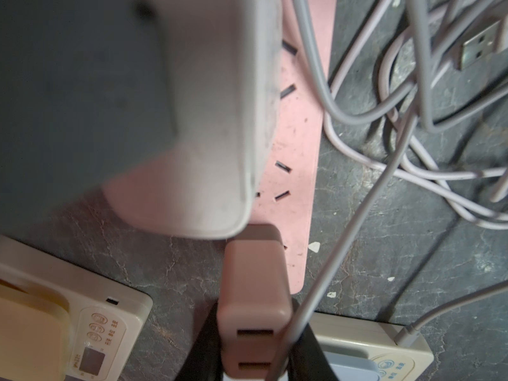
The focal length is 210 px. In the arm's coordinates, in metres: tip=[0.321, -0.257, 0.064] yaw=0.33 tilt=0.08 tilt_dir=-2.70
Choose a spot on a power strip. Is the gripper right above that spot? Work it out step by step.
Power strip: pixel (294, 165)
Where the gripper would land: (254, 310)
Gap right in the image ≈ 0.015 m
Gap up in the image ≈ 0.054 m
Image right, in the arm's axes = (cos(yaw), sin(yaw)) = (cos(0.33), sin(0.33)) = (0.946, 0.324)
Image up, in the arm's axes = (-sin(yaw), cos(yaw)) = (-0.324, 0.946)
Move = gap right × image right + gap up × image up = 0.015 × (0.946, 0.324) + 0.054 × (-0.324, 0.946) = (-0.003, 0.056) m
Target = tip + move = (0.321, -0.257) + (-0.003, 0.056) = (0.318, -0.201) m
Distance to move = √((-0.003)² + 0.056²) = 0.056 m
Lined up (within 0.02 m)? 0.056 ≥ 0.02, so no
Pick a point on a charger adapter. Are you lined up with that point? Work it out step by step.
Charger adapter: pixel (252, 274)
Where the gripper would land: (254, 310)
Gap right in the image ≈ 0.000 m
Gap up in the image ≈ 0.024 m
Image right, in the arm's axes = (cos(yaw), sin(yaw)) = (cos(0.33), sin(0.33)) = (0.946, 0.324)
Image up, in the arm's axes = (-sin(yaw), cos(yaw)) = (-0.324, 0.946)
Move = gap right × image right + gap up × image up = 0.000 × (0.946, 0.324) + 0.024 × (-0.324, 0.946) = (-0.008, 0.023) m
Target = tip + move = (0.321, -0.257) + (-0.008, 0.023) = (0.313, -0.234) m
Distance to move = √((-0.008)² + 0.023²) = 0.024 m
Lined up (within 0.02 m)? 0.024 ≥ 0.02, so no
